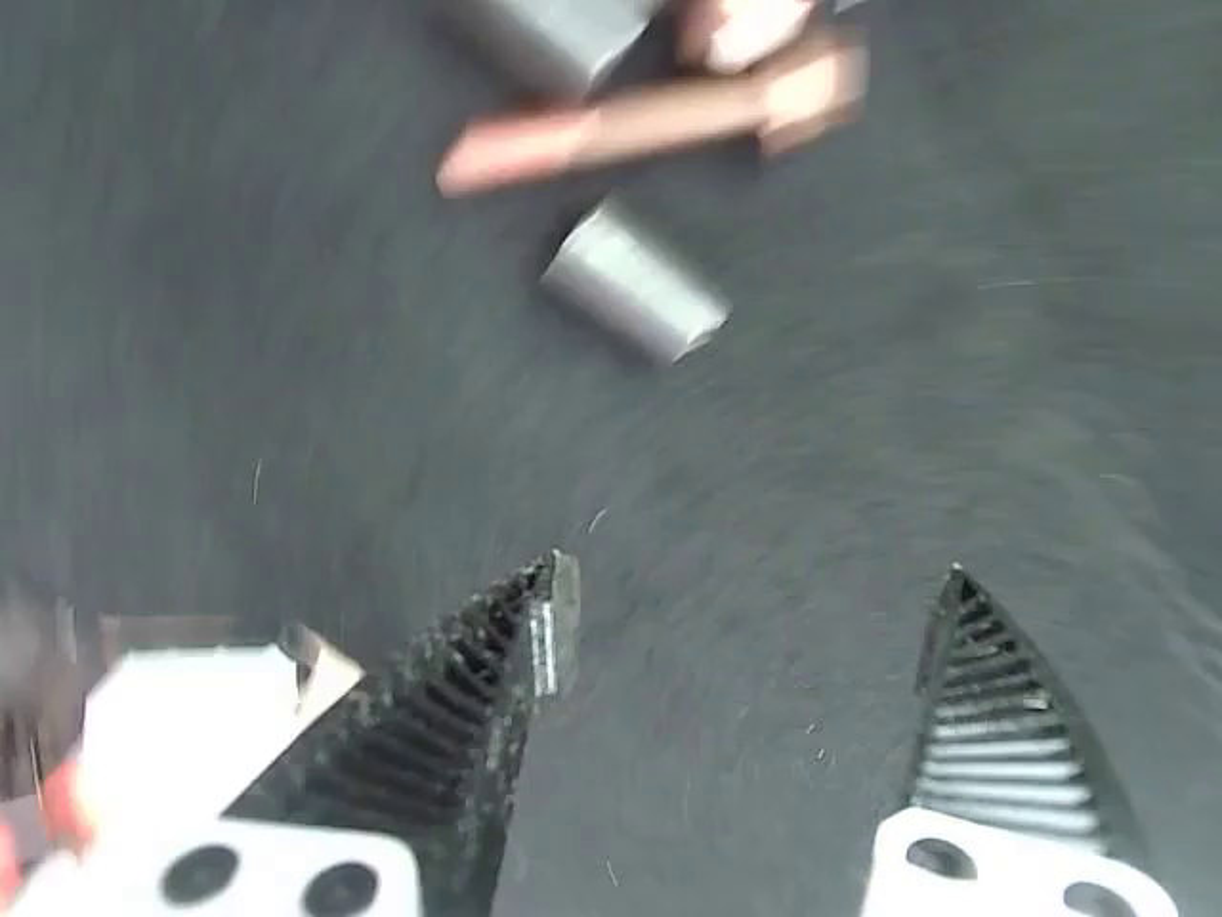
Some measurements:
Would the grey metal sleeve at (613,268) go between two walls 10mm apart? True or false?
False.
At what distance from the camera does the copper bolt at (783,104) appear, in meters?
I'd say 0.17m.
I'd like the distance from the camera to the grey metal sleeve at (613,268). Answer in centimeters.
Roughly 19cm from the viewpoint.
